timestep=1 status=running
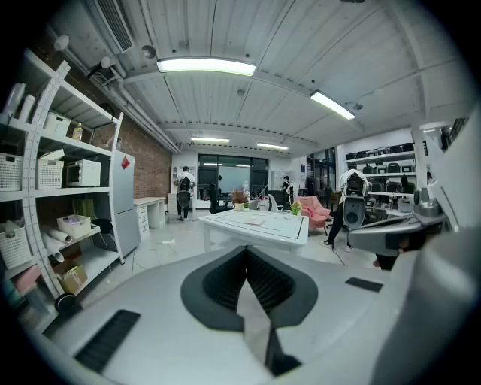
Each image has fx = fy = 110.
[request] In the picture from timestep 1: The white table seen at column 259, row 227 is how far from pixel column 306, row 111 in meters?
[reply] 2.88
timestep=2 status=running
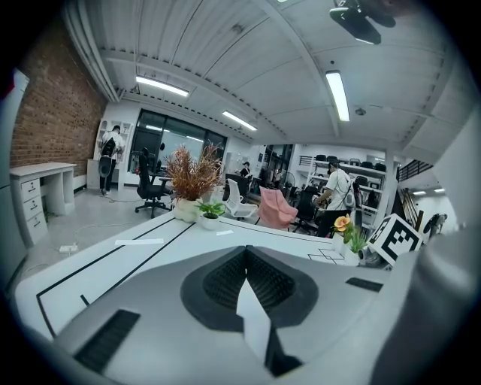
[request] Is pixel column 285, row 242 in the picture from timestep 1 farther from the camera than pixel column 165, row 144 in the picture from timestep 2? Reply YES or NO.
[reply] NO
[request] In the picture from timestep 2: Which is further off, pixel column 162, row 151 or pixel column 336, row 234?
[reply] pixel column 162, row 151
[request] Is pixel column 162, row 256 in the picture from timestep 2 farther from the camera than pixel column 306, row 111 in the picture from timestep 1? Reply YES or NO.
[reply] NO
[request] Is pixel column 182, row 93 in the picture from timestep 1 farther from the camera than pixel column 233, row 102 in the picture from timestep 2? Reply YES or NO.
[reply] NO
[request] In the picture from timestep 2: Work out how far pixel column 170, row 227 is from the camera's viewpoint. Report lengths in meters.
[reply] 0.31
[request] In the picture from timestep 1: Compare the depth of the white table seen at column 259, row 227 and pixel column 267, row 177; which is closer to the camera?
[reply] white table seen at column 259, row 227
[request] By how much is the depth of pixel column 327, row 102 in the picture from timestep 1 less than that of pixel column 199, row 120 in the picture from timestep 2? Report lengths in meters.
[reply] 2.05
